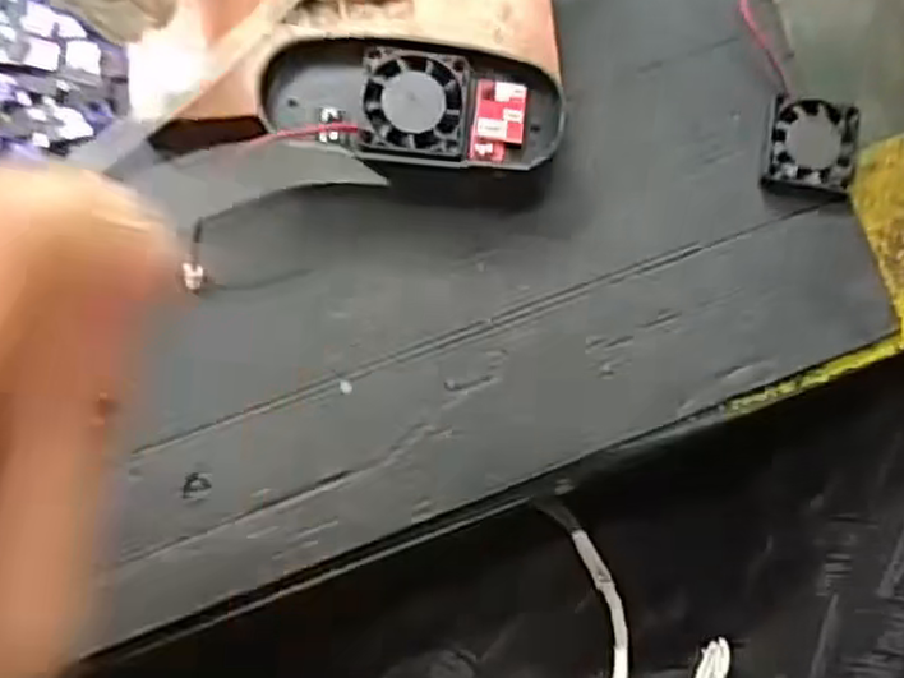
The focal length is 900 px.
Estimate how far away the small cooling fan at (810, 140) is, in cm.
39.3
